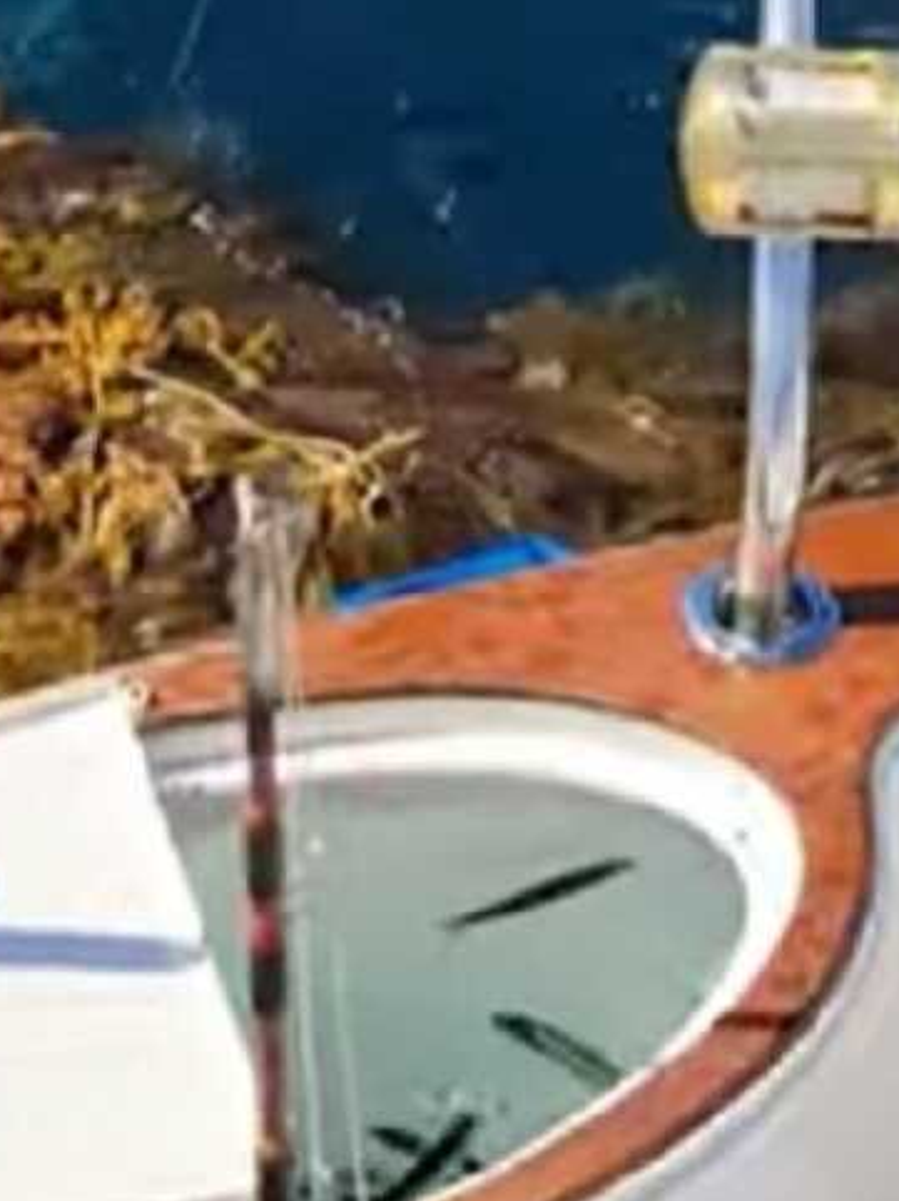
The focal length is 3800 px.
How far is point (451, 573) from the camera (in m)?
5.33
